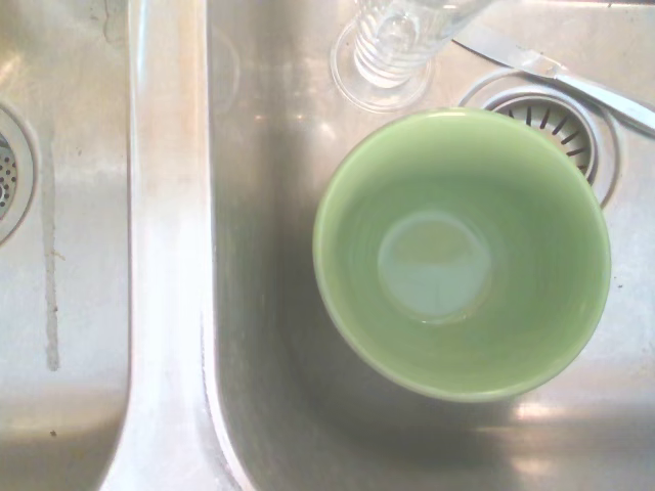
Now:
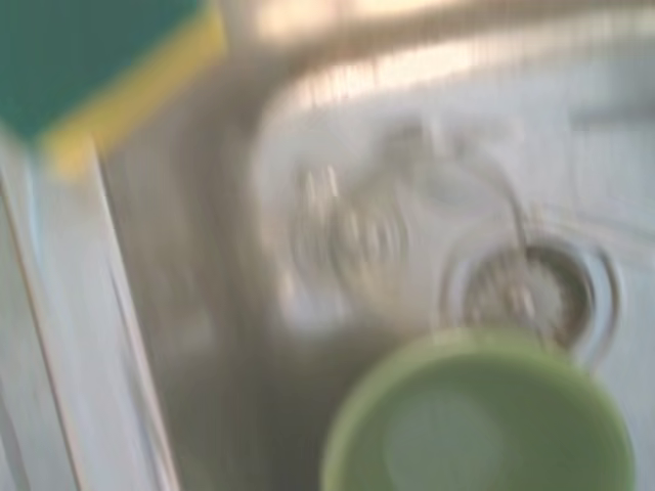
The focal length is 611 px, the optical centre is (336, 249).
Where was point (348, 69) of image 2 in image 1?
out of view
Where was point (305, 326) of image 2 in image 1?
[330, 147]
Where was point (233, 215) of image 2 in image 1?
[287, 36]
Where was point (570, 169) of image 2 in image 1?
[597, 48]
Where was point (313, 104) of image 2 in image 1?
out of view
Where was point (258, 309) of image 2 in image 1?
[292, 122]
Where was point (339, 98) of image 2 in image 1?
out of view
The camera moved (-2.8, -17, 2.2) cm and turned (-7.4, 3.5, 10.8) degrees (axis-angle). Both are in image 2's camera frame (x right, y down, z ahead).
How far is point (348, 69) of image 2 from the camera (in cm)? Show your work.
Same point in image 1: out of view, so can't triangulate
Depth by eye: about 37.8 cm
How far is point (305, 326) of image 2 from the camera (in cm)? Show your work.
Same point in image 1: (330, 147)
Lens distortion: small
With the camera's turn undone = (330, 147) rotated by (7.4, -3.5, -10.8) degrees = (265, 70)
Shift in y = 70 - 326 = -256 px
Pixels from centre = 70 - 249 = -179 px
Depth = (focal length * move down - pixels from centre * move ahead) / shift = (611 * (-17) - (-179) * 2.2) / (-256) = (-10387 - (-393.8)) / (-256) = -9993.2 / (-256) = 39.0 cm
